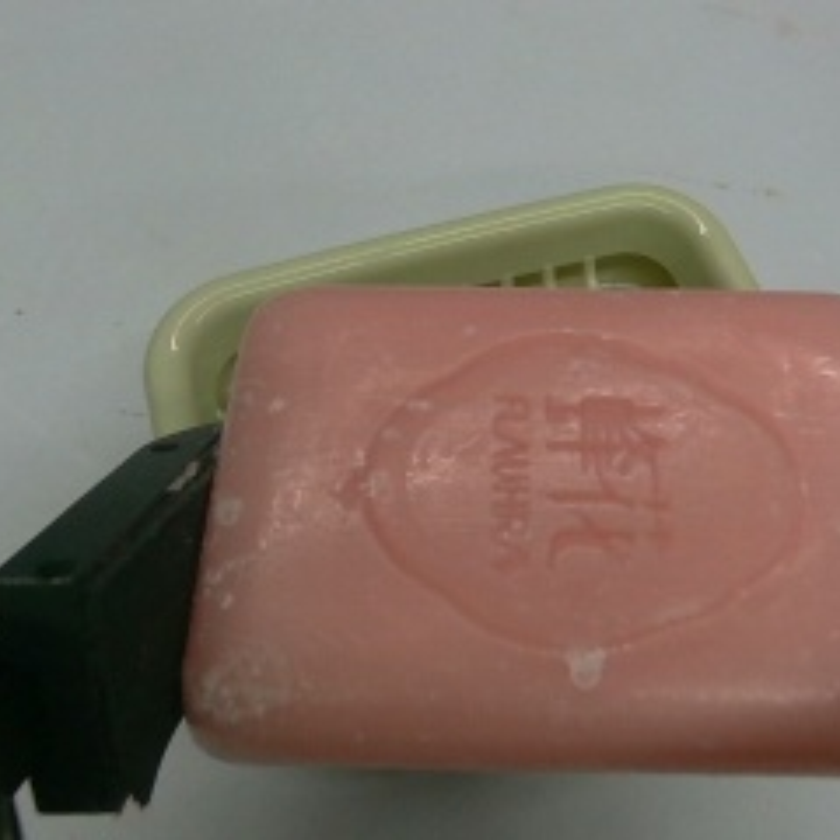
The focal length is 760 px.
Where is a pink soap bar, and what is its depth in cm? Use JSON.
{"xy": [575, 547], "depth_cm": 7.2}
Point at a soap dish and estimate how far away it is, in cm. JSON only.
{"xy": [617, 236], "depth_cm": 16.7}
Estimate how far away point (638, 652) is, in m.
0.07
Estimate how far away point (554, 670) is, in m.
0.07
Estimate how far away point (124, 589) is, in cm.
6.6
